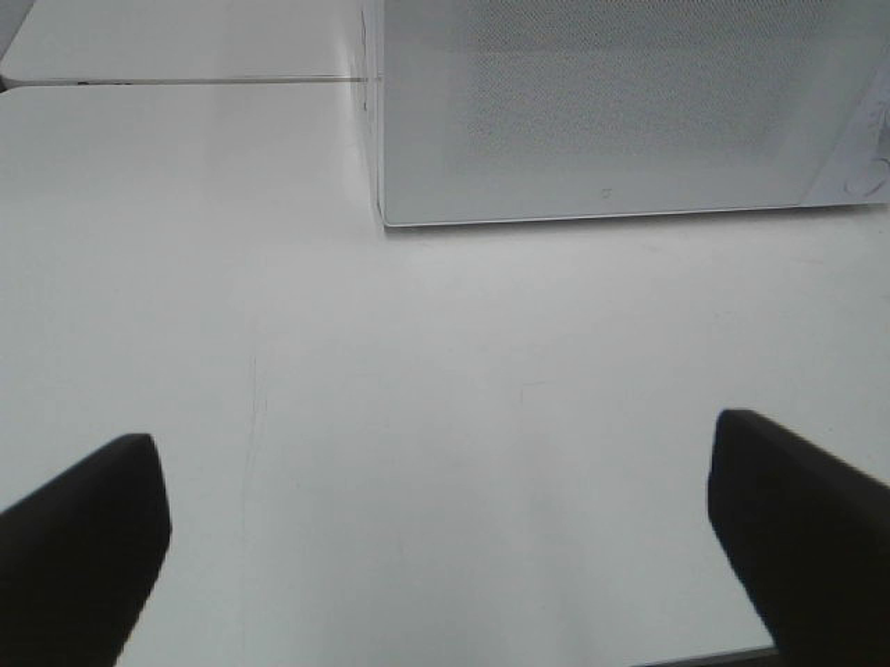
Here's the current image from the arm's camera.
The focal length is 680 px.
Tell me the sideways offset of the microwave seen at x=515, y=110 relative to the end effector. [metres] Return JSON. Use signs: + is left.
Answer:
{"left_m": -0.055}
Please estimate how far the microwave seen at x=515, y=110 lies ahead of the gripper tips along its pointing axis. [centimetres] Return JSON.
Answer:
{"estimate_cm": 37.9}
